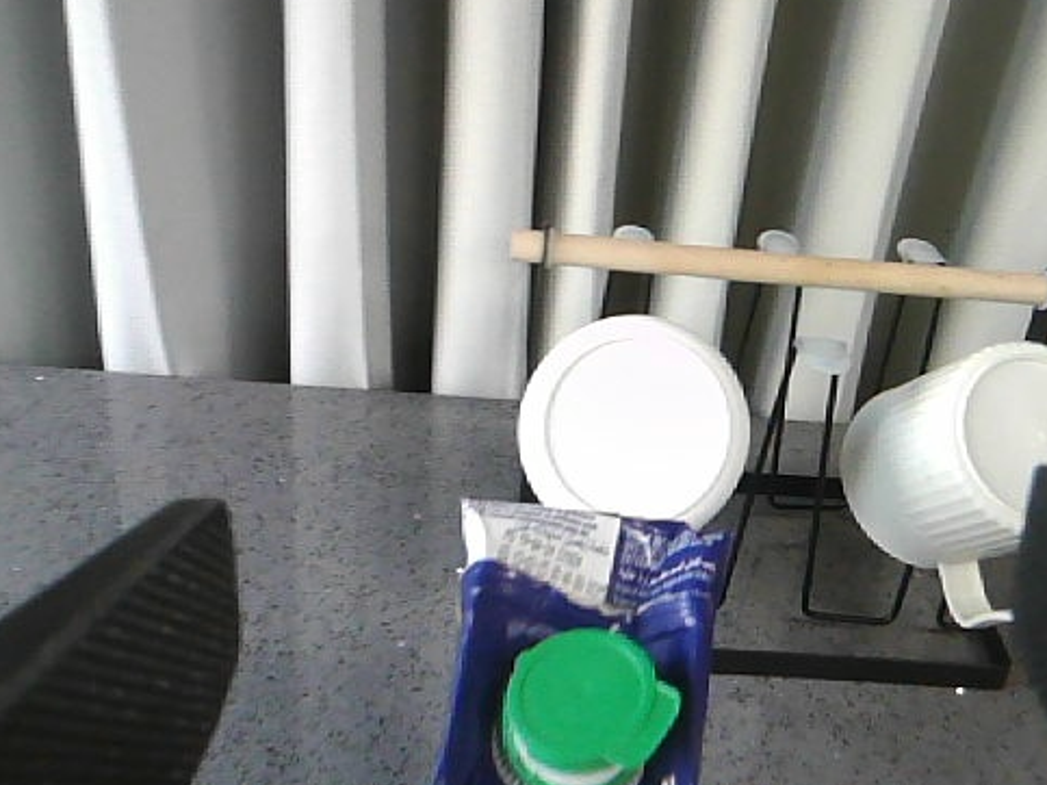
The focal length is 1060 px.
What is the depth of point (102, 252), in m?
0.59
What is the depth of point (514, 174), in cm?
57.3
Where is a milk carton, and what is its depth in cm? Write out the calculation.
Position in the image: (584, 692)
Endpoints: (457, 676), (705, 694)
Size in the image = sqrt((705 - 457)**2 + (694 - 676)**2) = 249 px
Real size ~ 5.2 cm
Depth = focal length * real size / size in the image = 1060 * 5.2 / 249 = 22.1 cm
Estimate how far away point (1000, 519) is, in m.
0.39
